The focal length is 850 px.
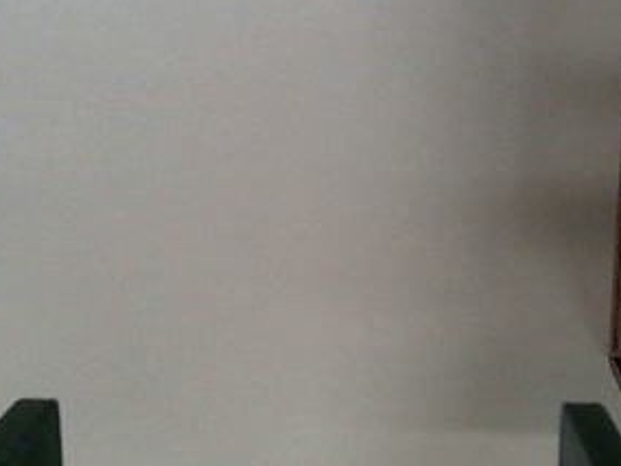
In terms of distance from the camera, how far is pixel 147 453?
71.9 centimetres

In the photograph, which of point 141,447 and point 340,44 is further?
point 141,447

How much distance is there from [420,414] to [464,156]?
0.684 ft

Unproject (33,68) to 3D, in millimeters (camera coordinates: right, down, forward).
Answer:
(-205, -122, 631)

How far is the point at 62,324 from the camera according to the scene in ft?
2.273

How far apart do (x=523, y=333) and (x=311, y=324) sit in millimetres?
161

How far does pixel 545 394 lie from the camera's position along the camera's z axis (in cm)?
65.8

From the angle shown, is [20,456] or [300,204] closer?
[20,456]

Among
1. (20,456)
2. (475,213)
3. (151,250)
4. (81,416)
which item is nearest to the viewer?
(20,456)

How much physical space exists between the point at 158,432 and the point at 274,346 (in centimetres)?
12.3

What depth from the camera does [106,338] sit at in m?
0.691

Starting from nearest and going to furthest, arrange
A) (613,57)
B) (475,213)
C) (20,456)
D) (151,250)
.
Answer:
(20,456)
(613,57)
(475,213)
(151,250)

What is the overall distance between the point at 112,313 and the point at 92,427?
10.1cm

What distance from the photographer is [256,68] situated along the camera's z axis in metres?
0.609

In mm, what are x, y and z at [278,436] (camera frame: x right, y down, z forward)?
(-24, 159, 699)

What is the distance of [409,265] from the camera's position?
25.21 inches

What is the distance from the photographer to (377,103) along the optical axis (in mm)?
606

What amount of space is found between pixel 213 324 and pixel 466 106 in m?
0.258

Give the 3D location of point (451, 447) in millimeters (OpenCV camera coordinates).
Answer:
(111, 166, 683)

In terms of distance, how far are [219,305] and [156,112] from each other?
15.6 cm

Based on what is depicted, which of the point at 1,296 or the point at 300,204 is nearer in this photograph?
the point at 300,204

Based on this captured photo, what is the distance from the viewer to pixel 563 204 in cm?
61.0

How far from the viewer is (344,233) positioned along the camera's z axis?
0.639 m
